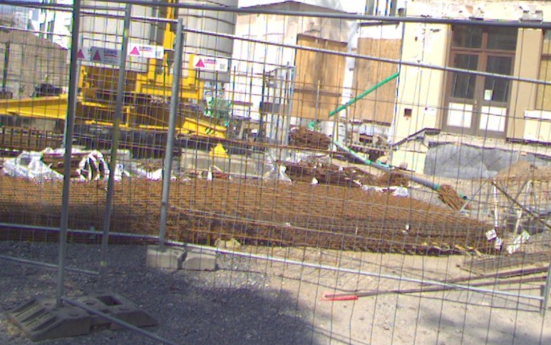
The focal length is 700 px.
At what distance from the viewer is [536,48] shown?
20.7 m

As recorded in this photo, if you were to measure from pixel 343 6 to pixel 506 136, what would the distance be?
15547mm

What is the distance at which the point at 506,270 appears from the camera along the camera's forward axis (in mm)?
7864

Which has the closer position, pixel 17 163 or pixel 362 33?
pixel 17 163

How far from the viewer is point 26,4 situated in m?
5.02

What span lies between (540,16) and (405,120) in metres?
5.33

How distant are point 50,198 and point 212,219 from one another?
68.0 inches

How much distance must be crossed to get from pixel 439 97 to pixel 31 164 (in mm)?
15555

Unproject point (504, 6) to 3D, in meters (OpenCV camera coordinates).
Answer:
(7.12, -4.98, 21.14)

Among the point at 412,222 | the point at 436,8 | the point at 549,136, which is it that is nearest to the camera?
the point at 412,222

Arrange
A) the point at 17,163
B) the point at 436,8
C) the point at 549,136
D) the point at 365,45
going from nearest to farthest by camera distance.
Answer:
the point at 17,163, the point at 549,136, the point at 436,8, the point at 365,45

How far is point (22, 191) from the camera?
7687 millimetres

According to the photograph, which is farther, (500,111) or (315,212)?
(500,111)

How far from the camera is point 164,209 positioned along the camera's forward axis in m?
7.38

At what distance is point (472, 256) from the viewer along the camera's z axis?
848 centimetres

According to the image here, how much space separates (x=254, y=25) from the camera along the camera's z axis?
37.4 metres

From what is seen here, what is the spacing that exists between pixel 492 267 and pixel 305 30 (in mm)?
27528

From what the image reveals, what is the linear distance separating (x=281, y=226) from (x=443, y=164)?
661 inches

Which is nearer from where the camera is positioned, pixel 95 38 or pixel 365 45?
pixel 95 38

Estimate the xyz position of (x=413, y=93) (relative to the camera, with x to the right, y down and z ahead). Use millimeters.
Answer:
(4576, -2494, 22899)

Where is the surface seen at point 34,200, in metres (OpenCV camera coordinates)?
(-2.38, 0.25, 7.22)

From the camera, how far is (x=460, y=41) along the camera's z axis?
26.8 metres

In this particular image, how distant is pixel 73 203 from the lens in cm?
727
